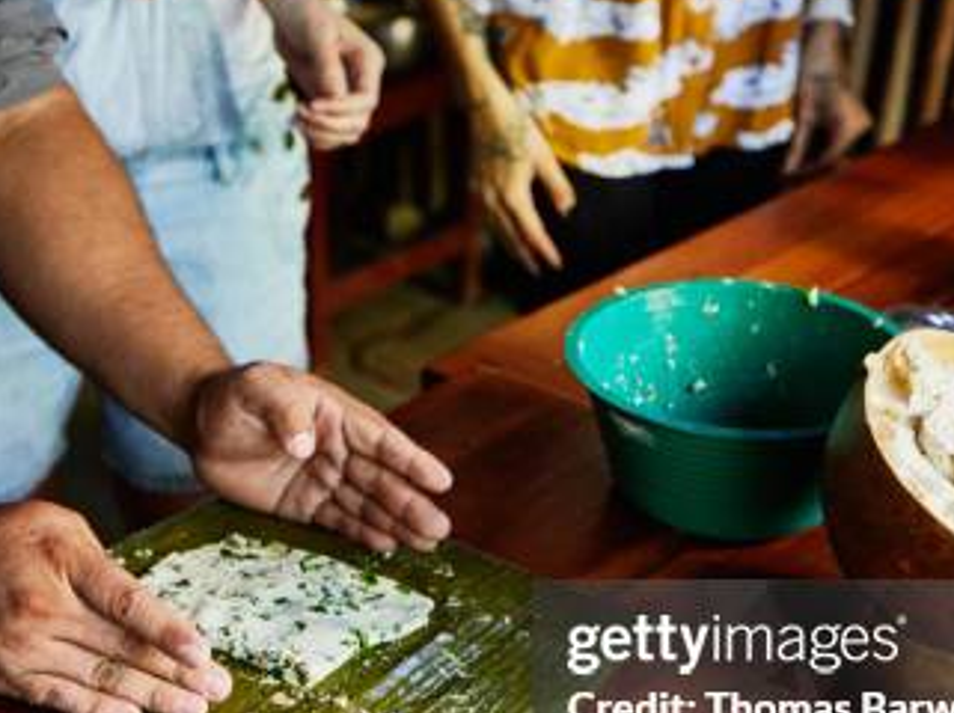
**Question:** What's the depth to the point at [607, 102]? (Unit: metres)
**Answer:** 2.21 metres

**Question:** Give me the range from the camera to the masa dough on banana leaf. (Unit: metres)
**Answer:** 1.47 metres

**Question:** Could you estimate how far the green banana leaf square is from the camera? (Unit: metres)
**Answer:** 1.40 metres

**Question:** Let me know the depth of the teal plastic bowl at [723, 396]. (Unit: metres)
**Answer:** 1.65 metres

